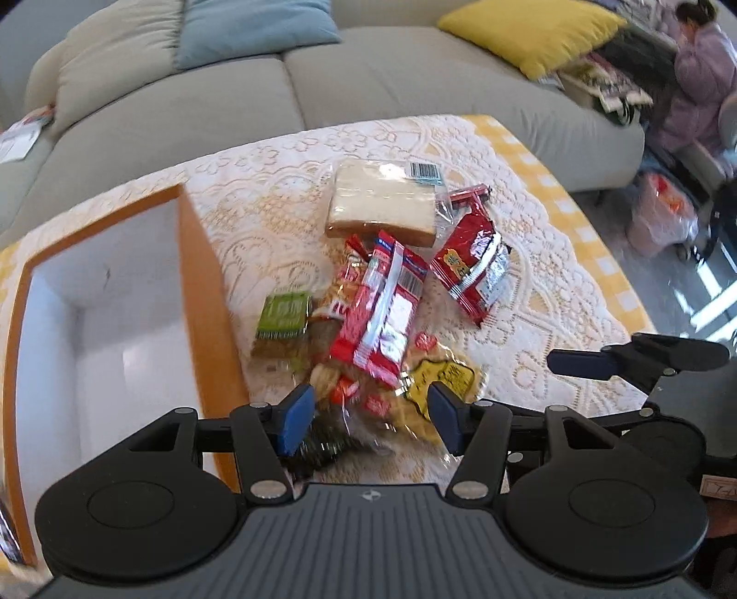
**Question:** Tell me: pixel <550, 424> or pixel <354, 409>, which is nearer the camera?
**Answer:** pixel <550, 424>

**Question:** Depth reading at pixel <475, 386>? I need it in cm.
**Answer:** 27.2cm

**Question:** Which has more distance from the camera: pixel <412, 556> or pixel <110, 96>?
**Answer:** pixel <110, 96>

